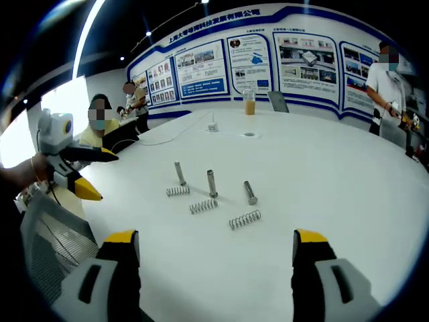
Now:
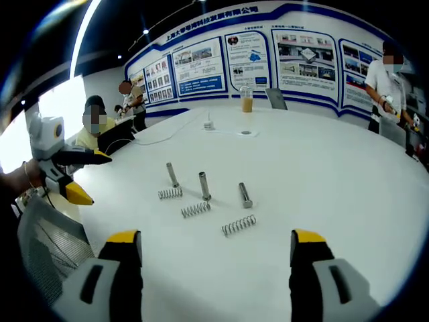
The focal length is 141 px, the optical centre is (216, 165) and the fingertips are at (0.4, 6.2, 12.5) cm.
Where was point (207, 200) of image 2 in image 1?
[214, 197]
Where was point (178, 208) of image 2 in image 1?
[186, 205]
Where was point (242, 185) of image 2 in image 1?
[247, 183]
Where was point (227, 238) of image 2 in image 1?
[232, 234]
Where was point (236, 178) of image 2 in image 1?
[240, 176]
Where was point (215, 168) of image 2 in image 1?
[220, 166]
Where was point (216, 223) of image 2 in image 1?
[222, 219]
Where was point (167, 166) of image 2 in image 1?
[175, 164]
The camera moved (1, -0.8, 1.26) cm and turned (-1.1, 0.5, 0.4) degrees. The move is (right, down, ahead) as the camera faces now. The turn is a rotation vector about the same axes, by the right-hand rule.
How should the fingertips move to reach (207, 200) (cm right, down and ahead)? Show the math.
Same point in image 1: (214, 197)
Lens distortion: small
Without the rotation = (214, 197) rotated by (1.1, -0.5, -0.4) degrees = (213, 194)
Shift in x = 213 - 207 = 6 px, too small to triangulate
Estimated depth ≈ 26.2 cm
Right of the camera = (x - centre x) * depth / focal length = (207 - 216) * 26.2 / 141 = -1.7 cm
Down from the camera = (y - centre y) * depth / focal length = (200 - 165) * 26.2 / 141 = 6.5 cm
From the fingertips = (right, down, depth) - fingertips = (-1.7, 6.5, 26.2) - (0.4, 6.2, 12.5) = (-2.1, 0.3, 13.7) cm
Would closing now pinch that exact spot? no
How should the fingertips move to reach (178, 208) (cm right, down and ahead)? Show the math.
Same point in image 1: (186, 205)
Lens distortion: small
Without the rotation = (186, 205) rotated by (1.1, -0.5, -0.4) degrees = (185, 202)
Shift in x = 185 - 178 = 7 px, too small to triangulate
Estimated depth ≈ 25.0 cm
Right of the camera ≈ -7.2 cm
Down from the camera ≈ 8.1 cm
From the fingertips = (right, down, depth) - fingertips = (-7.2, 8.1, 25.0) - (0.4, 6.2, 12.5) = (-7.6, 1.9, 12.5) cm
Would closing now pinch that exact spot? no
